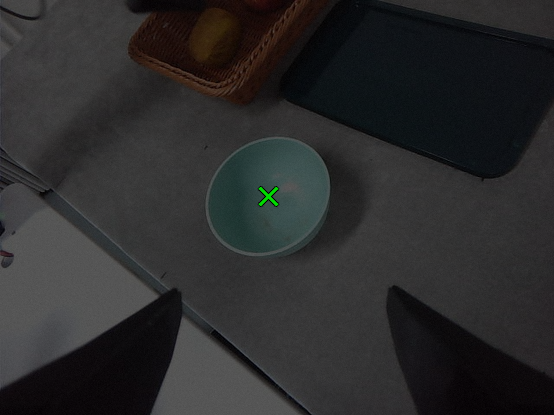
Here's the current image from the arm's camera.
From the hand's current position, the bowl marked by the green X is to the left.
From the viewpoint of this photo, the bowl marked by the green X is 417 mm away.
